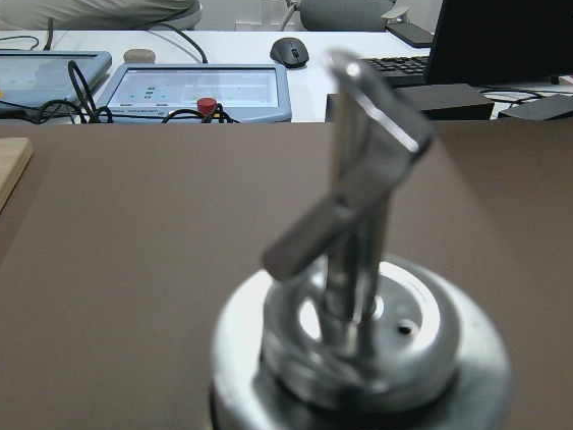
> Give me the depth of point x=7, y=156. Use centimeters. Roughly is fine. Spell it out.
Forty-one centimetres
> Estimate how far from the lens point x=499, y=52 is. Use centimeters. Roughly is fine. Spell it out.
Fifty-five centimetres
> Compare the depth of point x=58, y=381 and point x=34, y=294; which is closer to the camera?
Point x=58, y=381
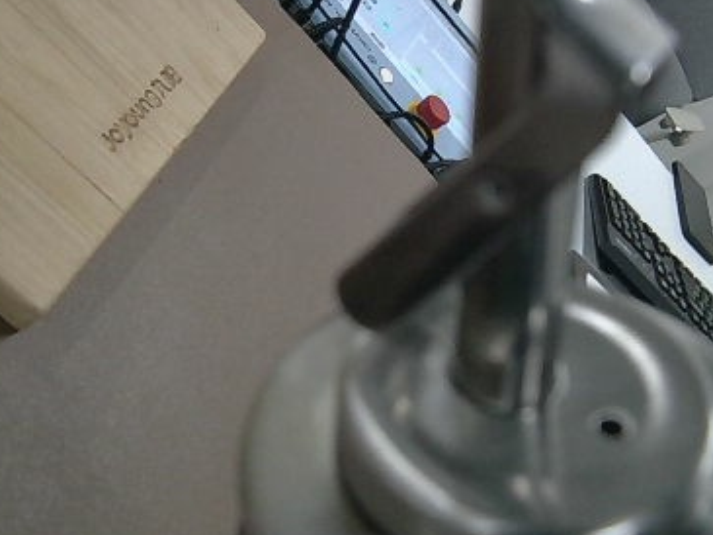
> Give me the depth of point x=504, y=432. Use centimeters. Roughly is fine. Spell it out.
Sixteen centimetres
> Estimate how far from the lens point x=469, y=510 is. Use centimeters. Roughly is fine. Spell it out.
Fifteen centimetres
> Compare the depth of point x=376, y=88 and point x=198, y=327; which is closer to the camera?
Point x=198, y=327
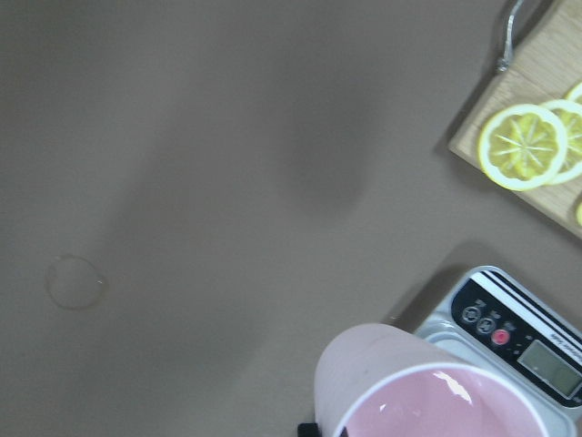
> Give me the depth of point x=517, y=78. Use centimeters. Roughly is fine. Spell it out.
Twenty-nine centimetres
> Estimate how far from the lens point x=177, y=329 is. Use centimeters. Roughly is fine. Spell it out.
Thirty-three centimetres
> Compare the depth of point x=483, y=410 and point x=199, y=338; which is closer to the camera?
Point x=483, y=410
